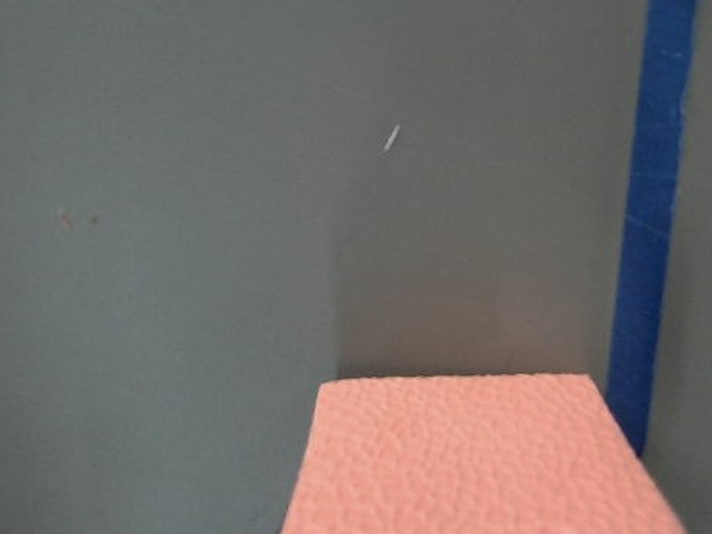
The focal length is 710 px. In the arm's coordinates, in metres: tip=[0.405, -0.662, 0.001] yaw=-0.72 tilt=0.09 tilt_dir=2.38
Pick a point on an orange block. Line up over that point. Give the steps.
Orange block: pixel (481, 493)
Where the gripper would land: (460, 496)
Gap right in the picture ≈ 0.005 m
Gap up in the picture ≈ 0.023 m
Picture right, in the arm's axes = (cos(yaw), sin(yaw)) = (cos(-0.72), sin(-0.72)) = (0.752, -0.659)
Picture up, in the arm's axes = (-sin(yaw), cos(yaw)) = (0.659, 0.752)
Move = gap right * picture right + gap up * picture up = 0.005 * (0.752, -0.659) + 0.023 * (0.659, 0.752) = (0.019, 0.014) m
Target = tip + move = (0.405, -0.662) + (0.019, 0.014) = (0.424, -0.648) m
Length of the move = sqrt(0.019^2 + 0.014^2) = 0.024 m
Lined up to begin with (within 0.02 m)? 0.024 >= 0.02, so no
